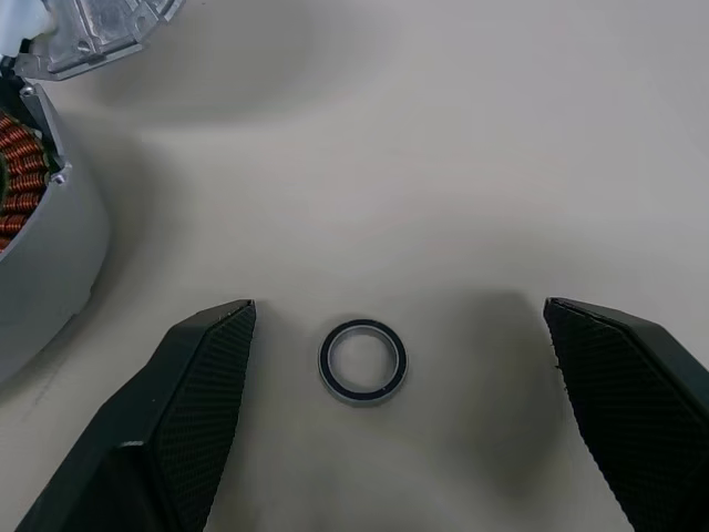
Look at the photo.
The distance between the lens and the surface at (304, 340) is 10 centimetres.
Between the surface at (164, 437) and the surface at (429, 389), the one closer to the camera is the surface at (164, 437).
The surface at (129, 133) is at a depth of 13 centimetres.
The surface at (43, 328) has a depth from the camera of 9 centimetres.
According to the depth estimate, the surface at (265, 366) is 10 centimetres from the camera.
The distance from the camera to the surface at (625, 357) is 7 centimetres.
